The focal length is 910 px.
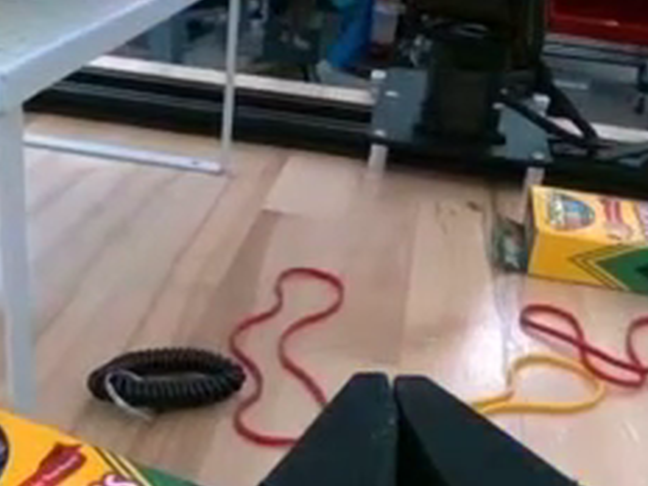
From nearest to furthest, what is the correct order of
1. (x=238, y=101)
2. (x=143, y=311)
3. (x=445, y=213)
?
(x=143, y=311) < (x=445, y=213) < (x=238, y=101)

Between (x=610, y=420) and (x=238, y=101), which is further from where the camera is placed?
(x=238, y=101)

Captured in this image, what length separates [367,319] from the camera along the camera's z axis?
430 mm

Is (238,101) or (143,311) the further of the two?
(238,101)

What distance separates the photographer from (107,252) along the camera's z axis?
0.464 m

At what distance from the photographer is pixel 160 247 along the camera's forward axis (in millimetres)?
478

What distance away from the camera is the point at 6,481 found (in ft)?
0.851

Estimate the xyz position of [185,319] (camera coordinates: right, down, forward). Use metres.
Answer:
(-0.063, 0.035, 0.412)

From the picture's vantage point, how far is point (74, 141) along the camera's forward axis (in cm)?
61.5

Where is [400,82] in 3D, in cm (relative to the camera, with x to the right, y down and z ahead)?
(6.0, -12.6, 71.4)

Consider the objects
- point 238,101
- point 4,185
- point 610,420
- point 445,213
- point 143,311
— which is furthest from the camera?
point 238,101

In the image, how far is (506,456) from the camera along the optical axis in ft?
0.265

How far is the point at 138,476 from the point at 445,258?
270mm

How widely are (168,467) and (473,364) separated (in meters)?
0.151

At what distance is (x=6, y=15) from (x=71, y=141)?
0.298 metres

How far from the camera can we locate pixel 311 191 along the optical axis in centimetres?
57.3

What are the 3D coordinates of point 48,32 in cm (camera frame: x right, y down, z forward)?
(-9.2, -7.0, 30.3)

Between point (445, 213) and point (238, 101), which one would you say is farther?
point (238, 101)

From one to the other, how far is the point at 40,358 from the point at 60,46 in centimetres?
13.9

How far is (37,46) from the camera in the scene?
0.936ft

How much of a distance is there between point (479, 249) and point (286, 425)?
21.1 centimetres

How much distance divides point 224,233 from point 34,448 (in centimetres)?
23.9

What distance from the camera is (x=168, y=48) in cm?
222.0
